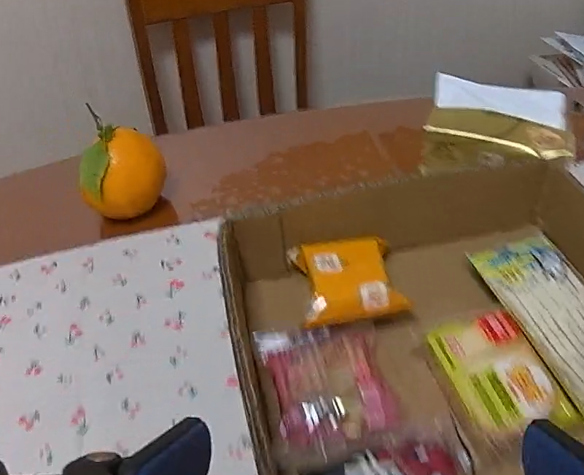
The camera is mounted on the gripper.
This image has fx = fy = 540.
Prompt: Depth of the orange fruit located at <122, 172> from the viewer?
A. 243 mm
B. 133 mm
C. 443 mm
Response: C. 443 mm

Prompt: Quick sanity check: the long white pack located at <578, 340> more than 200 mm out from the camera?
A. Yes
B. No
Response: A. Yes

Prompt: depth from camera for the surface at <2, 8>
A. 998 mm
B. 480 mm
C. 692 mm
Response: A. 998 mm

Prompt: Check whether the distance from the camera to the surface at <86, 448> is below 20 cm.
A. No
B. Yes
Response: A. No

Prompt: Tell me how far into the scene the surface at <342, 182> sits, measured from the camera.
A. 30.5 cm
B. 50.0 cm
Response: B. 50.0 cm

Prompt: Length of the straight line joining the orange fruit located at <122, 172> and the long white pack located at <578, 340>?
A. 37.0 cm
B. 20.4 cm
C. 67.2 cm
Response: A. 37.0 cm

